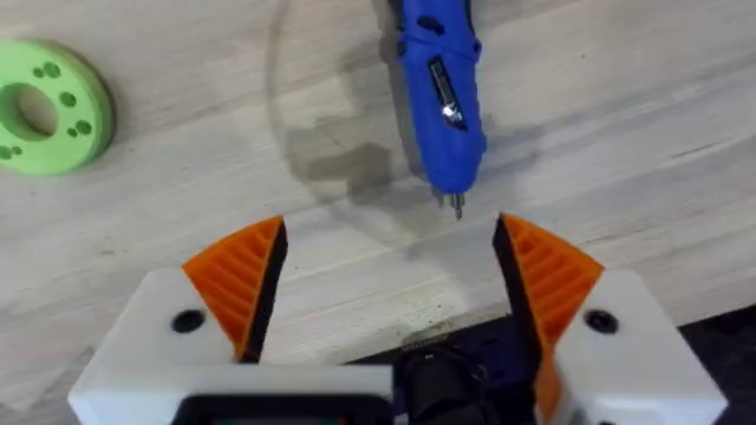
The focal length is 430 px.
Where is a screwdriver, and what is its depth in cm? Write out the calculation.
Location: (440, 47)
Endpoints: (411, 111), (478, 100)
Apparent span = sqrt((478 - 411)^2 + (111 - 100)^2) = 68 px
Actual span: about 4.4 cm
Distance from the camera = focal length * actual span / apparent span = 430 * 4.4 / 68 = 27.8 cm
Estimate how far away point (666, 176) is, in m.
0.357
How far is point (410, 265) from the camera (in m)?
0.369
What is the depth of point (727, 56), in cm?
32.5
